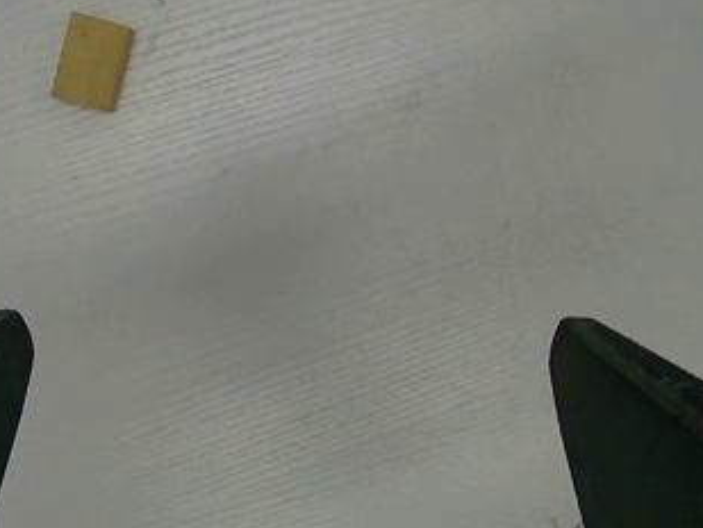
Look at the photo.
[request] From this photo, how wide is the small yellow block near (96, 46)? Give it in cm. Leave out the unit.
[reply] 2.3
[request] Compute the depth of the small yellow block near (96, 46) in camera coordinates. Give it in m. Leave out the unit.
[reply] 0.321
